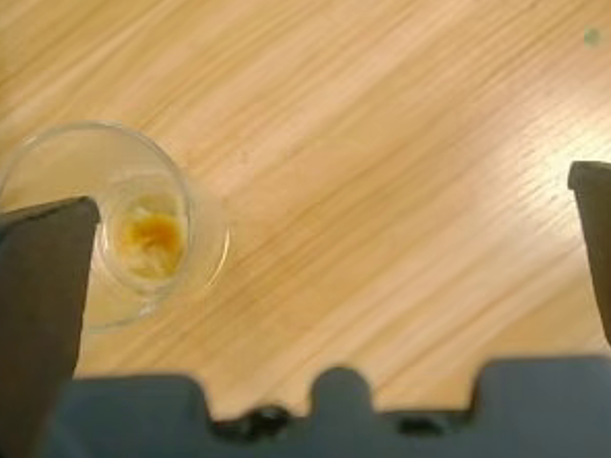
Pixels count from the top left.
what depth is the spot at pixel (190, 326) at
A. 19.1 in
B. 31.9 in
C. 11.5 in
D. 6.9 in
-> C
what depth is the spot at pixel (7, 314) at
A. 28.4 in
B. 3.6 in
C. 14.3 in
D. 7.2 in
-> B
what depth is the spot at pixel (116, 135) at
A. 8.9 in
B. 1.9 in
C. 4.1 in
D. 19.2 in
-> A
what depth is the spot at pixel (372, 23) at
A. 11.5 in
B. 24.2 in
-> A
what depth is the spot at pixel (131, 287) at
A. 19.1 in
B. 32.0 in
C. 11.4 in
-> C
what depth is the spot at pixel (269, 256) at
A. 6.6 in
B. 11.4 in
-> B
